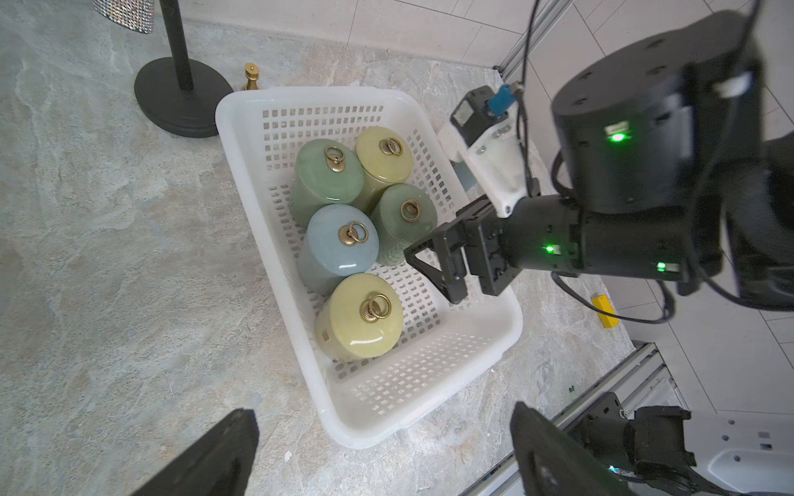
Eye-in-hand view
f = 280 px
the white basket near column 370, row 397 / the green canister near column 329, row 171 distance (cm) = 23.4
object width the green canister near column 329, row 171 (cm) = 8.7
